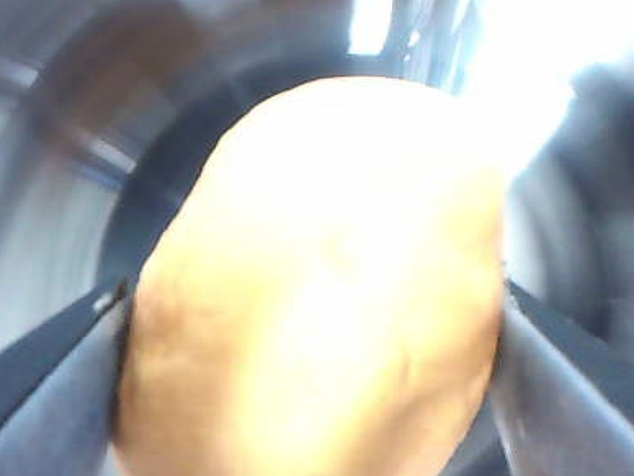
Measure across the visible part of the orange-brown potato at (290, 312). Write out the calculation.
Actual size ≈ 5.5 cm
Endpoints: (134, 312), (499, 312)
Size in the image = 499 - 134 = 365 px
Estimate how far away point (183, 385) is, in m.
0.10
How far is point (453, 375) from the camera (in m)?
0.10
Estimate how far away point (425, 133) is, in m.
0.11
